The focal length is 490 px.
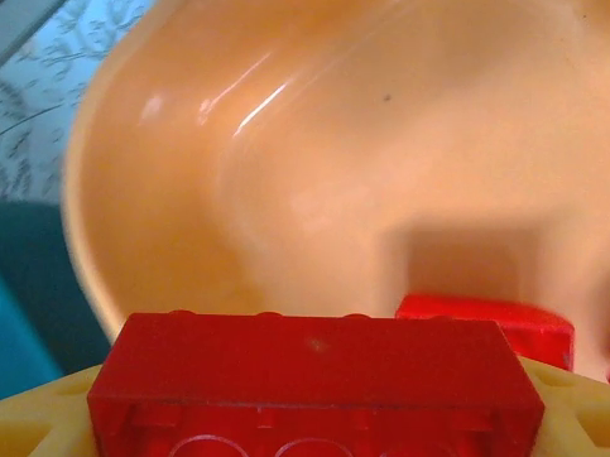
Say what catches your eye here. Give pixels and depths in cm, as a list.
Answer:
- red rectangular plastic brick (313, 383): 6.5 cm
- shallow orange plastic tub (149, 200): 14.8 cm

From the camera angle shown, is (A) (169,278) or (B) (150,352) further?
(A) (169,278)

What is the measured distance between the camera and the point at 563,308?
6.02 inches

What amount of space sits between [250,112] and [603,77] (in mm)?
110

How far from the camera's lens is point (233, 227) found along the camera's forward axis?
0.590ft

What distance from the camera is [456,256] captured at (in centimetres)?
16.1

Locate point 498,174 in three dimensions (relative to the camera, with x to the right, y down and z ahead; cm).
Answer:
(6.0, -1.7, 15.3)

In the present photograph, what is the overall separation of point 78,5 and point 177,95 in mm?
107

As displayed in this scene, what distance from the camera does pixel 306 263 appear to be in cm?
17.7

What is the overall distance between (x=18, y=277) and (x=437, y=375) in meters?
0.137

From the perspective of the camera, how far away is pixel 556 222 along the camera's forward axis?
15.0cm

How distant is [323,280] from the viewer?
0.176 meters

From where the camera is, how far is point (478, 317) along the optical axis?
14.2 centimetres

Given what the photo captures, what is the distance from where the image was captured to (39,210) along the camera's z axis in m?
0.194

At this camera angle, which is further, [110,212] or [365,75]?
[365,75]

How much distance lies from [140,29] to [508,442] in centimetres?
11.4

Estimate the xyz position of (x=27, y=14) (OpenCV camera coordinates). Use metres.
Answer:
(-0.130, -0.100, 0.223)
